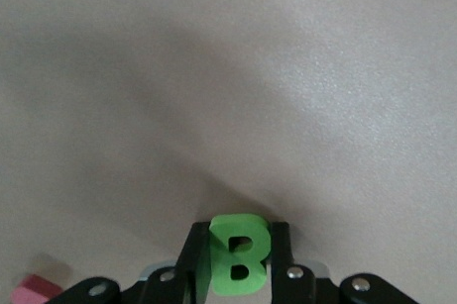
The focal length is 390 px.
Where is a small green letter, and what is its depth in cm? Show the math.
Pixel: (240, 236)
Endpoints: (239, 214), (242, 294)
Span in pixels = √((242 − 239)² + (294 − 214)²) = 80 px
Actual span ≈ 3.0 cm
Depth = focal length × actual span ÷ span in pixels = 390 × 3.0 ÷ 80 = 14.6 cm
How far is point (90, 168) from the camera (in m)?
0.15
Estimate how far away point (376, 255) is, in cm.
16.2
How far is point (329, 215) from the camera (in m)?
0.16
